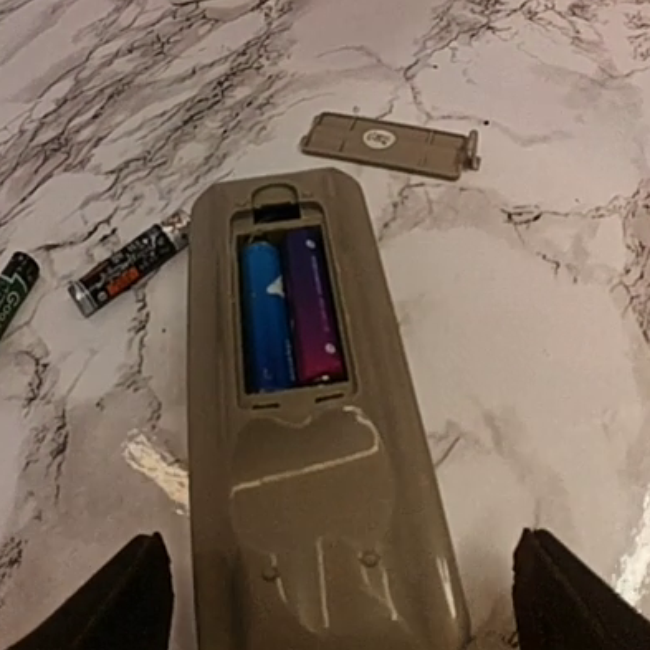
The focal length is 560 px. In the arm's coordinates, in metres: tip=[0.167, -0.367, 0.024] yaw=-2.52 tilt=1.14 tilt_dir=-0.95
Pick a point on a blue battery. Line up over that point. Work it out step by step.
Blue battery: at (265, 313)
Going straight down, the gripper lands at: (342, 565)
Gap right in the image ≈ -0.017 m
Gap up in the image ≈ 0.054 m
Image right, in the arm's axes = (cos(yaw), sin(yaw)) = (cos(-2.52), sin(-2.52)) = (-0.813, -0.582)
Image up, in the arm's axes = (-sin(yaw), cos(yaw)) = (0.582, -0.813)
Move = gap right × image right + gap up × image up = -0.017 × (-0.813, -0.582) + 0.054 × (0.582, -0.813) = (0.045, -0.034) m
Target = tip + move = (0.167, -0.367) + (0.045, -0.034) = (0.212, -0.401) m
Distance to move = √(0.045² + (-0.034)²) = 0.056 m
Already lined up (within 0.02 m)? 0.056 ≥ 0.02, so no
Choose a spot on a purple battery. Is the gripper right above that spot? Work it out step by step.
Purple battery: at (316, 336)
Going straight down, the gripper lands at: (342, 565)
Gap right in the image ≈ -0.006 m
Gap up in the image ≈ 0.047 m
Image right, in the arm's axes = (cos(yaw), sin(yaw)) = (cos(-2.52), sin(-2.52)) = (-0.813, -0.582)
Image up, in the arm's axes = (-sin(yaw), cos(yaw)) = (0.582, -0.813)
Move = gap right × image right + gap up × image up = -0.006 × (-0.813, -0.582) + 0.047 × (0.582, -0.813) = (0.032, -0.035) m
Target = tip + move = (0.167, -0.367) + (0.032, -0.035) = (0.199, -0.402) m
Distance to move = √(0.032² + (-0.035)²) = 0.047 m
Lined up (within 0.02 m)? 0.047 ≥ 0.02, so no
